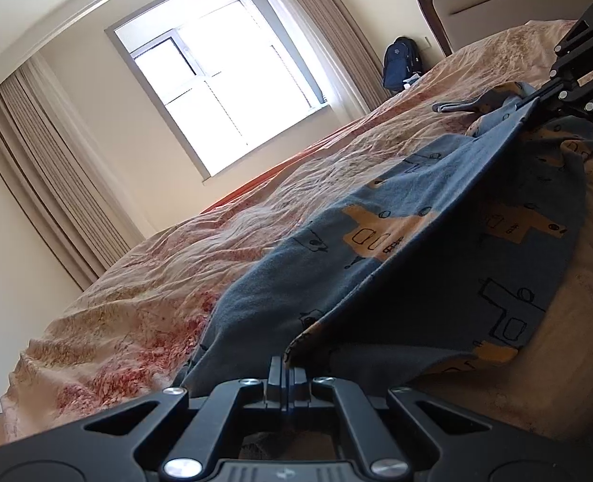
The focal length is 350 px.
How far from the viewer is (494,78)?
23.08 inches

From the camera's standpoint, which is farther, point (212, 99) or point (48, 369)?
point (212, 99)

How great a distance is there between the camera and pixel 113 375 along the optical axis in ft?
0.981

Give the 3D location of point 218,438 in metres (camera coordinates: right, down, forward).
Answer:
(-0.017, 0.042, 0.065)

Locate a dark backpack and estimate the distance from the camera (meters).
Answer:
(402, 64), 2.346 meters

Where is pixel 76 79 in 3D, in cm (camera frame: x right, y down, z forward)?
(-174.5, -136.5, 222.3)

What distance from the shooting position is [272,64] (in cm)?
336.6

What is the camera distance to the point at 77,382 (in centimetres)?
32.2

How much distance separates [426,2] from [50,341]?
2444 mm

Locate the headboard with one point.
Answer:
(520, 4)

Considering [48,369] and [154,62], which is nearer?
[48,369]

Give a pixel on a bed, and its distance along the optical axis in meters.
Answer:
(198,256), 0.493 meters

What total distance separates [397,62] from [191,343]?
8.824 ft

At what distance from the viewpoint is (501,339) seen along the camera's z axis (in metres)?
0.156

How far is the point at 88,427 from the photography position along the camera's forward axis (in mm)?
63

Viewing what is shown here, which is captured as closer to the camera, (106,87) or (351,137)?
(351,137)

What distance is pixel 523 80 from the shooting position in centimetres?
50.4

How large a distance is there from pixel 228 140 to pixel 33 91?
191.5 centimetres

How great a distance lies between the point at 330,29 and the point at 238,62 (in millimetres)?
1074

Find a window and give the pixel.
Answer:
(217,80)

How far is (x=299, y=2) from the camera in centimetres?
252.5

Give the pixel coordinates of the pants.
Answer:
(402,237)
